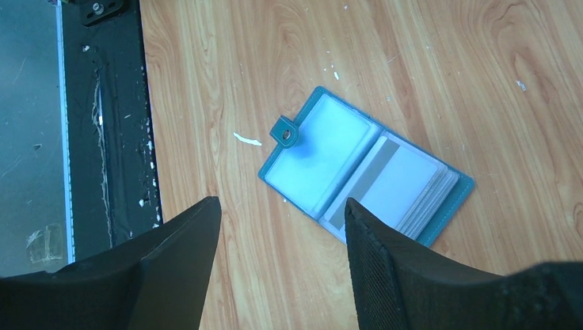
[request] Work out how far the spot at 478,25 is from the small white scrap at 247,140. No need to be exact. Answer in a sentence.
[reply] The direct distance between the spot at 478,25 and the small white scrap at 247,140 works out to 23 cm.
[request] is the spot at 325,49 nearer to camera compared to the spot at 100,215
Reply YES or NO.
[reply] YES
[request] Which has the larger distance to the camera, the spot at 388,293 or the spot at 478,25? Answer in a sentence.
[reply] Of the spot at 388,293 and the spot at 478,25, the more remote from the camera is the spot at 478,25.
